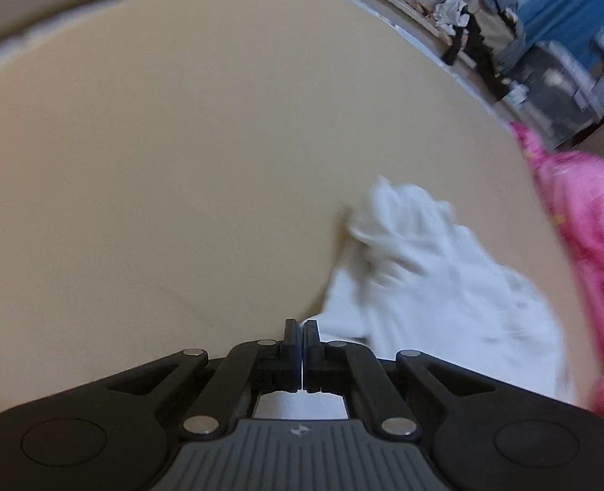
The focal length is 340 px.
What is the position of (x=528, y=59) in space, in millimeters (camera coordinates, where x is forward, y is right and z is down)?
(1698, 1607, -1313)

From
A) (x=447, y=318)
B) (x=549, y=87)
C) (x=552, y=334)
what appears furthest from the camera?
(x=549, y=87)

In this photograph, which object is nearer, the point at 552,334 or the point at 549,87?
the point at 552,334

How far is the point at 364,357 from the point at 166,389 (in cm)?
5.5

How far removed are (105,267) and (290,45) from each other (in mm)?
466

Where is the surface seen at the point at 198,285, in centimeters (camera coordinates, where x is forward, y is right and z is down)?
(23.6, -7.6, 2.9)

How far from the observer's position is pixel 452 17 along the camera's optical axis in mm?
1431

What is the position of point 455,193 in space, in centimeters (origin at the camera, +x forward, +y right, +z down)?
(54.3, 27.0, -9.1)

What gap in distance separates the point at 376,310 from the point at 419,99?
2.005 ft

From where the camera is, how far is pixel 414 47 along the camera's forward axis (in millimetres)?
1002

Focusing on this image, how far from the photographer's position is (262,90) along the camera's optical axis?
38.7 centimetres

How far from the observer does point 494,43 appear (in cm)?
158.1

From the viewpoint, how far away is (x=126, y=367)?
0.598 ft

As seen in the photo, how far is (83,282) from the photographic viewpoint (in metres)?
0.190

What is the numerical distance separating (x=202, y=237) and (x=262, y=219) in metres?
0.061

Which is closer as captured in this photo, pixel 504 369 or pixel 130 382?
pixel 130 382

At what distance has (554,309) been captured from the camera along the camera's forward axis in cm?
61.8

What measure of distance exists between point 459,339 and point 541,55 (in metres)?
2.394

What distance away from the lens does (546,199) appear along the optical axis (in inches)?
37.90

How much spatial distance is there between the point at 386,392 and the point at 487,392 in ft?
0.082

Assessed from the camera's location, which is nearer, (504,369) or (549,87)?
(504,369)

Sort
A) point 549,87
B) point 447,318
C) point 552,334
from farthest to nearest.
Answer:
point 549,87
point 552,334
point 447,318

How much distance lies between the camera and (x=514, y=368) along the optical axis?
0.368 meters
